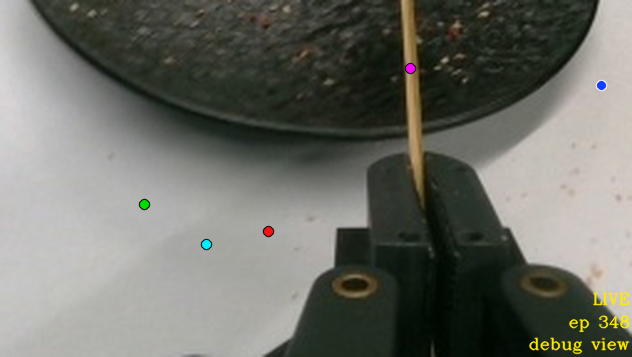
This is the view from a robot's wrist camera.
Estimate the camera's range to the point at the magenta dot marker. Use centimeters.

12.0cm

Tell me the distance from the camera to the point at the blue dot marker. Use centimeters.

18.8cm

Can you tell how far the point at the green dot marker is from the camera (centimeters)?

15.4cm

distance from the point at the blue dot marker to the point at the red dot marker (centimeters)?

13.2cm

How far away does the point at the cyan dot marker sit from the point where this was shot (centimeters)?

14.9cm

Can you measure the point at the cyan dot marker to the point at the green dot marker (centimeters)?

2.2cm

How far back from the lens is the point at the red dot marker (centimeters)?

15.1cm

